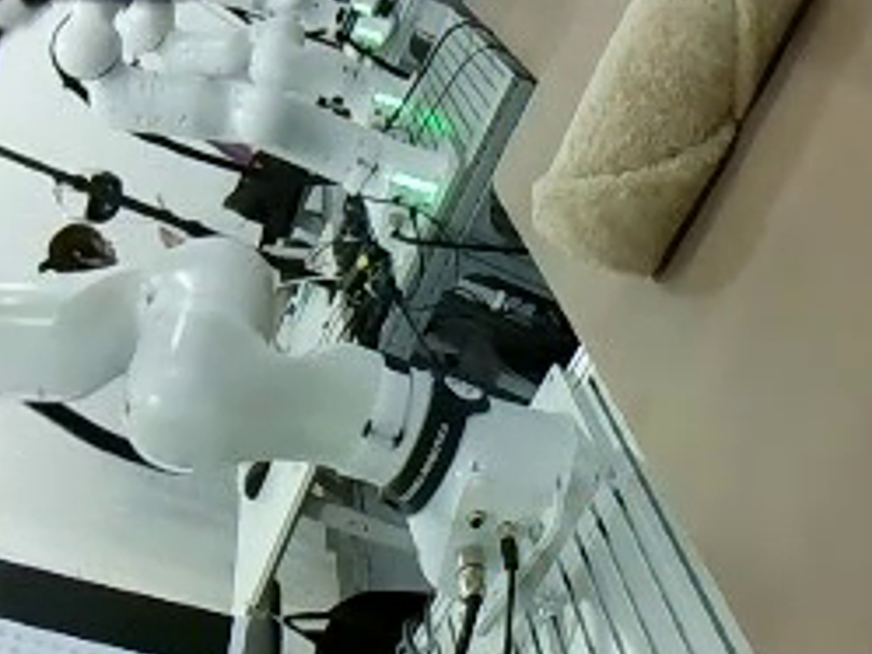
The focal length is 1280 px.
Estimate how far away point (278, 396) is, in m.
1.031
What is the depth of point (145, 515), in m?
4.253
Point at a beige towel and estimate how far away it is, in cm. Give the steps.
Position in the image: (705, 26)
Opposite edges: (601, 64), (735, 134)
Apparent span = sqrt((735 - 601)**2 + (134 - 64)**2) = 151 px
Real span ~ 8.7 cm
Depth = focal length * real span / apparent span = 1280 * 8.7 / 151 = 73.7 cm
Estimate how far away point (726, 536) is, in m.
0.575
